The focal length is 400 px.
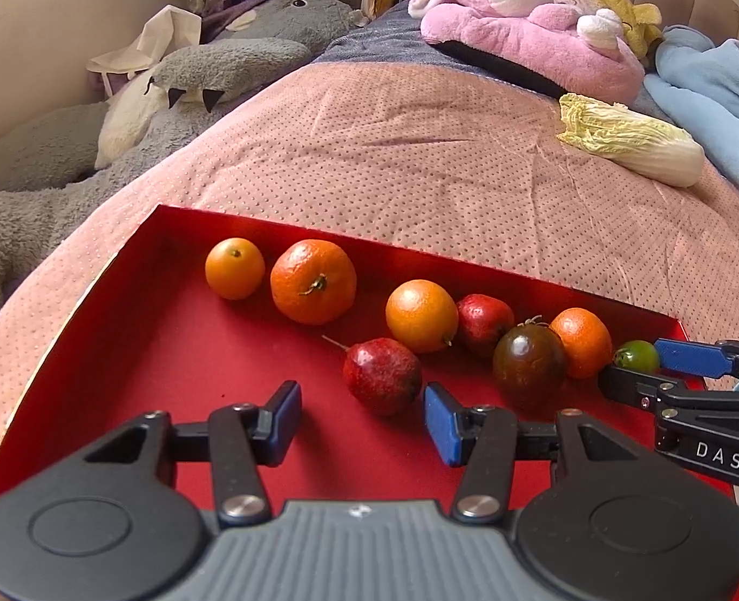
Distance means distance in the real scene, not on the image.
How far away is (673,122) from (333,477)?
0.959m

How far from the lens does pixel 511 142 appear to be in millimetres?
370

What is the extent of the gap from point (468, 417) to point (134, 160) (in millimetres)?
740

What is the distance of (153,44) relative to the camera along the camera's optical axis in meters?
0.760

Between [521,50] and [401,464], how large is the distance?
1.788 ft

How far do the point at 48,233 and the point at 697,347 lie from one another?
0.788 meters

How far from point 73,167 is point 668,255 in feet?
3.292

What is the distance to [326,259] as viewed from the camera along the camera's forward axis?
181 millimetres

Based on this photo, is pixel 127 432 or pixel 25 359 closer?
pixel 127 432

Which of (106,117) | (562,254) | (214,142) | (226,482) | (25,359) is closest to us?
(226,482)

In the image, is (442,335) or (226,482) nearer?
(226,482)

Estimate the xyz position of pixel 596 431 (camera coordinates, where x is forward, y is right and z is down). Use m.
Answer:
(0.081, 0.054, 0.031)

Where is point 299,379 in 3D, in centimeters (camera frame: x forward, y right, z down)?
(17.9, -3.2, 3.6)

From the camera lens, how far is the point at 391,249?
20.0 centimetres

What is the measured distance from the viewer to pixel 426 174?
309 mm

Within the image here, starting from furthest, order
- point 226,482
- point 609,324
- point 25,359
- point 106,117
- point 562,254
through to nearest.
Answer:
point 106,117 > point 562,254 > point 609,324 > point 25,359 > point 226,482

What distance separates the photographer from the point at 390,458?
6.37 inches

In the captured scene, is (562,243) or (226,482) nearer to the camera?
(226,482)

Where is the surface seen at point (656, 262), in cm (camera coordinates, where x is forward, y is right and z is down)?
(29.2, 25.8, -3.2)

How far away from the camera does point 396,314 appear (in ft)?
0.613

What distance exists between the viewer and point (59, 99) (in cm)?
74.9

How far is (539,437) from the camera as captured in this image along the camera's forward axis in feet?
0.304

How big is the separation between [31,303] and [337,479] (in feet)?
0.705
